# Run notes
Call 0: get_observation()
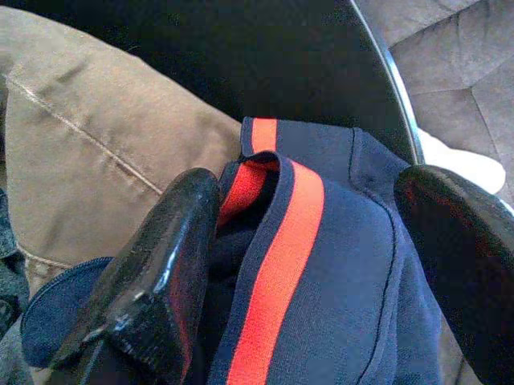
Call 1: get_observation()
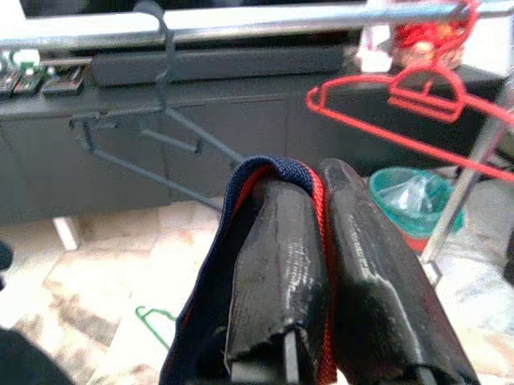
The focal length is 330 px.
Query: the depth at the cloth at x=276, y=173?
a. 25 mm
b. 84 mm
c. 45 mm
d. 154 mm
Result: b.
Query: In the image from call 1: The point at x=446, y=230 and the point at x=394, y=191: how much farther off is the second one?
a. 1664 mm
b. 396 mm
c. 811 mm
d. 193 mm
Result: b.
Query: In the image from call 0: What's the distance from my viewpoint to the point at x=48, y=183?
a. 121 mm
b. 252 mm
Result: a.
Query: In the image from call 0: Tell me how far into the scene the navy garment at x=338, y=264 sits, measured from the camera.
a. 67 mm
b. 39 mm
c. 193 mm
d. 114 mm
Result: d.
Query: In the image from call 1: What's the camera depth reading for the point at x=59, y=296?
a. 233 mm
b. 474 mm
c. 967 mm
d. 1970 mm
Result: c.
